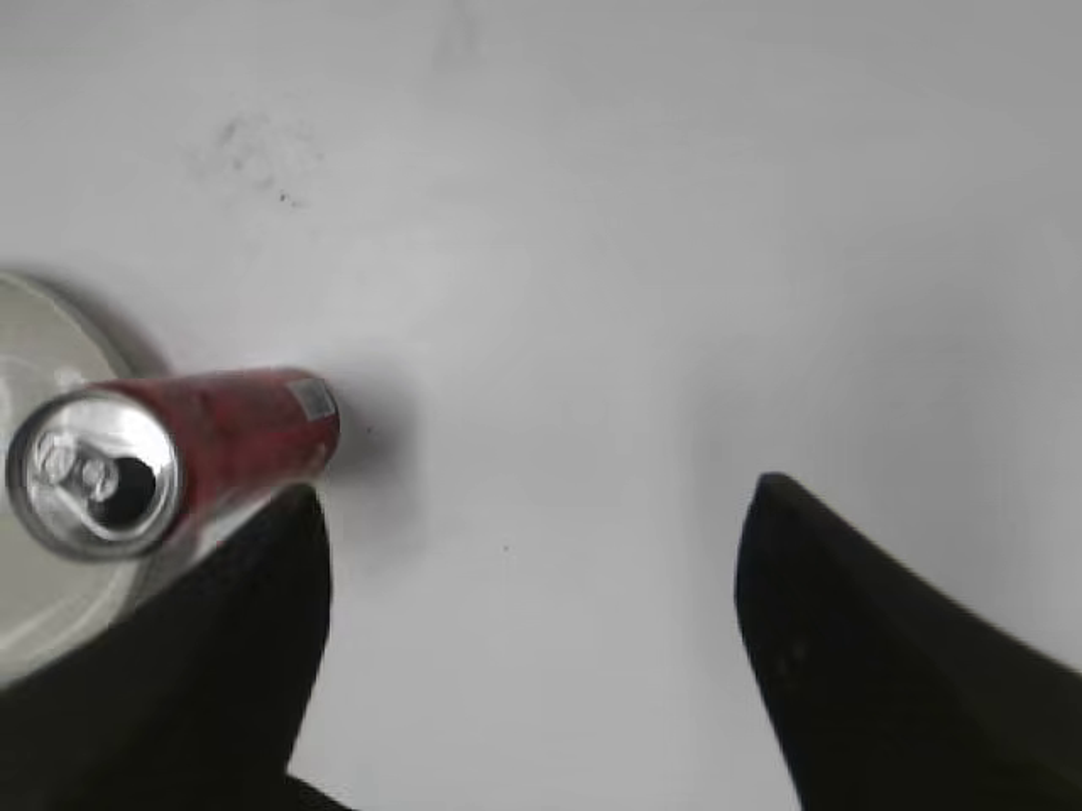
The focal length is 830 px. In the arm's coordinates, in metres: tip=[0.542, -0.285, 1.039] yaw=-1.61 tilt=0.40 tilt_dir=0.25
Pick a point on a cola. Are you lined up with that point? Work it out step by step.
Cola: at (185, 448)
Going straight down, the gripper lands at: (595, 406)
Gap right in the image ~ -0.118 m
Gap up in the image ~ -0.002 m
Image right, in the arm's axes = (cos(yaw), sin(yaw)) = (cos(-1.61), sin(-1.61)) = (-0.039, -0.999)
Image up, in the arm's axes = (-sin(yaw), cos(yaw)) = (0.999, -0.039)
Move = gap right * image right + gap up * image up = -0.118 * (-0.039, -0.999) + (-0.002) * (0.999, -0.039) = (0.003, 0.118) m
Target = tip + move = (0.542, -0.285) + (0.003, 0.118) = (0.545, -0.167) m
Distance to move = sqrt(0.003**2 + 0.118**2) = 0.118 m
Lined up (within 0.02 m)? 0.118 >= 0.02, so no
